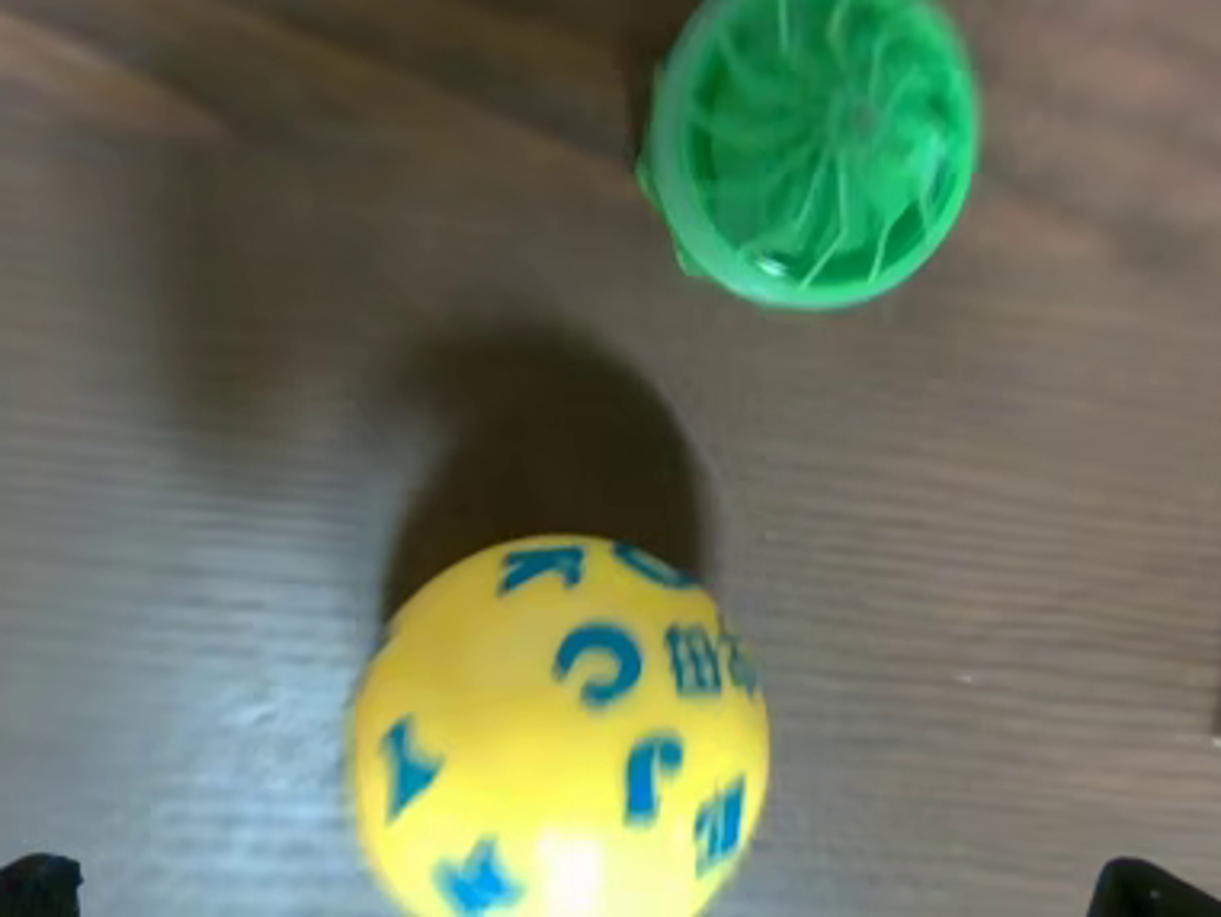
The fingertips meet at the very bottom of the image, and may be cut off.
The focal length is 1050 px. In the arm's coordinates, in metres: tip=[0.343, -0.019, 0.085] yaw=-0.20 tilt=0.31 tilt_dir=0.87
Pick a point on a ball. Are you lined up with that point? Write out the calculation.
Ball: at (562, 793)
Where the gripper would land: (514, 753)
Offset right in the image ≈ 0.006 m
Offset up in the image ≈ -0.005 m
Image right, in the arm's axes = (cos(yaw), sin(yaw)) = (cos(-0.20), sin(-0.20)) = (0.980, -0.199)
Image up, in the arm's axes = (-sin(yaw), cos(yaw)) = (0.199, 0.980)
Move = offset right * image right + offset up * image up = 0.006 * (0.980, -0.199) + (-0.005) * (0.199, 0.980) = (0.005, -0.006) m
New position = tip + move = (0.343, -0.019) + (0.005, -0.006) = (0.348, -0.025) m
Length of the move = sqrt(0.005^2 + (-0.006)^2) = 0.008 m
Lined up (within 0.02 m)? 0.008 < 0.02, so yes
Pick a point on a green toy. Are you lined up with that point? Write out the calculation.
Green toy: at (809, 129)
Where the gripper would land: (514, 753)
Offset right in the image ≈ 0.047 m
Offset up in the image ≈ 0.084 m
Image right, in the arm's axes = (cos(yaw), sin(yaw)) = (cos(-0.20), sin(-0.20)) = (0.980, -0.199)
Image up, in the arm's axes = (-sin(yaw), cos(yaw)) = (0.199, 0.980)
Move = offset right * image right + offset up * image up = 0.047 * (0.980, -0.199) + 0.084 * (0.199, 0.980) = (0.063, 0.073) m
New position = tip + move = (0.343, -0.019) + (0.063, 0.073) = (0.406, 0.054) m
Length of the move = sqrt(0.063^2 + 0.073^2) = 0.096 m
Lined up (within 0.02 m)? 0.096 >= 0.02, so no
